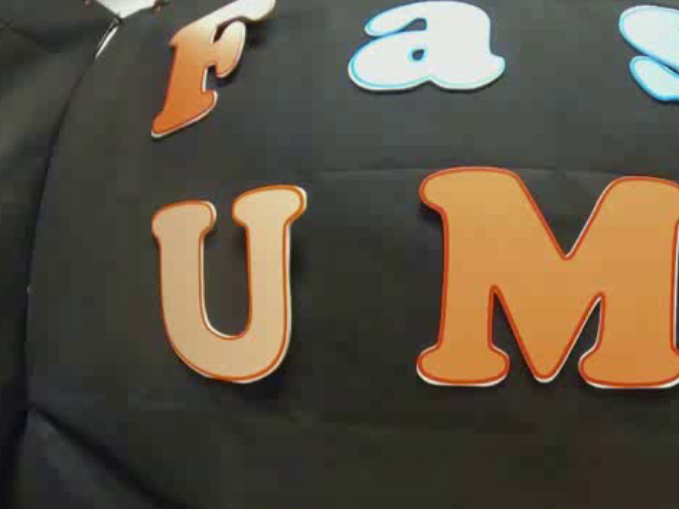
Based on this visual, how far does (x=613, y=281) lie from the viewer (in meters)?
0.56

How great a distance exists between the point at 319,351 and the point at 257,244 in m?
0.22

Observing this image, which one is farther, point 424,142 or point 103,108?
point 103,108

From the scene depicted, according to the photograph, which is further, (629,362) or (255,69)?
(255,69)

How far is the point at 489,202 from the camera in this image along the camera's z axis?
0.62 meters

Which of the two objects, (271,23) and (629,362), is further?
(271,23)

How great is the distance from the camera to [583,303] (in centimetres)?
56.2

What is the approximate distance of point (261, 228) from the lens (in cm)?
74.0

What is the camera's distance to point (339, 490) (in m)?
0.66

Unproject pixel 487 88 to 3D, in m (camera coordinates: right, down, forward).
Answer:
(0.220, -0.312, 0.675)

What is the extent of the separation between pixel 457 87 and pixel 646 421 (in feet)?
2.15

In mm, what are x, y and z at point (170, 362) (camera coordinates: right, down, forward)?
(-325, 214, 810)

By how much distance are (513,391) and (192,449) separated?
59.7 centimetres

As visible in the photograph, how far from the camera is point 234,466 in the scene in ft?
2.38

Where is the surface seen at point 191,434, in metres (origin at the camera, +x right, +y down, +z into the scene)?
(-0.293, 0.364, 0.776)

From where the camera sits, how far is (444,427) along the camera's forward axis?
61.5 cm

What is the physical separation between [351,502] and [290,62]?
2.848 feet

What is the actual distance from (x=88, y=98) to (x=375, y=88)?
30.70 inches

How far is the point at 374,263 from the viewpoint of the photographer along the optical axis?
67.8 centimetres

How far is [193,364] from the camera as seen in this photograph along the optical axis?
76.2cm

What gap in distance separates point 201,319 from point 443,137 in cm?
51.5
